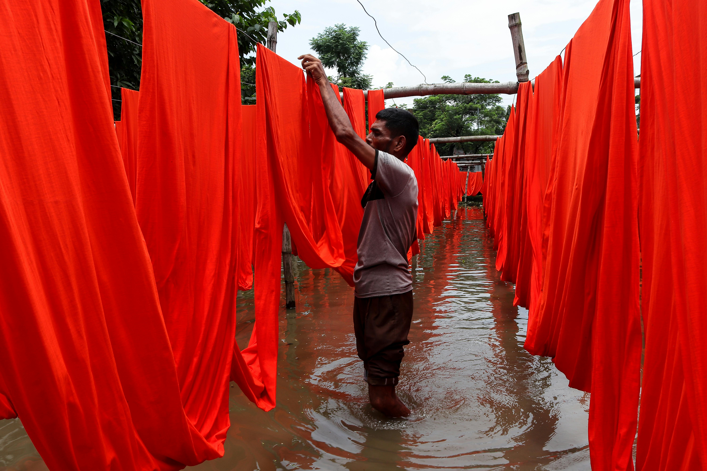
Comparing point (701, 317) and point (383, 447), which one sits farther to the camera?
point (383, 447)

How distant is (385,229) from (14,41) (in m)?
1.77

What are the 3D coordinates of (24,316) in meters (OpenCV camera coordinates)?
(-0.69, 0.17, 1.00)

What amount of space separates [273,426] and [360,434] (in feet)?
1.52

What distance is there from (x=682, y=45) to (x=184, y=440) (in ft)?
5.85

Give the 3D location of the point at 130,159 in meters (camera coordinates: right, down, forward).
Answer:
(-1.82, -0.62, 3.84)

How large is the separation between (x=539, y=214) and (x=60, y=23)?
106 inches

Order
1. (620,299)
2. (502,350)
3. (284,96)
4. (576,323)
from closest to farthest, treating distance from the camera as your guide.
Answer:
(620,299) < (576,323) < (284,96) < (502,350)

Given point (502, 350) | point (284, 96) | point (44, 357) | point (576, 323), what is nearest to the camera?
point (44, 357)

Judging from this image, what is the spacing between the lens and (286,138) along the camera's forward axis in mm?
2451

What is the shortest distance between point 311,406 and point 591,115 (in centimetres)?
211

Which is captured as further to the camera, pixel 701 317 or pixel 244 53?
pixel 244 53

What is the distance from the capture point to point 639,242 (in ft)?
5.75

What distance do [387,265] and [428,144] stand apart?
22.0 ft

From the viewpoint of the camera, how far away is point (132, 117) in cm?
409

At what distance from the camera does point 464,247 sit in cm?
938

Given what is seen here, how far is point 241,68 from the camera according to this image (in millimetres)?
11023

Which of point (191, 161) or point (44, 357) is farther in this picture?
point (191, 161)

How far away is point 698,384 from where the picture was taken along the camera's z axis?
108 cm

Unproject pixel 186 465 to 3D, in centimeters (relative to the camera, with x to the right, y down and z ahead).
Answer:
(-54, 74, 152)

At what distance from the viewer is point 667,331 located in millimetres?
1328

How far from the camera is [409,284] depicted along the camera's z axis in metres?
2.52

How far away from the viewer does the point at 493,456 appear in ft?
7.28
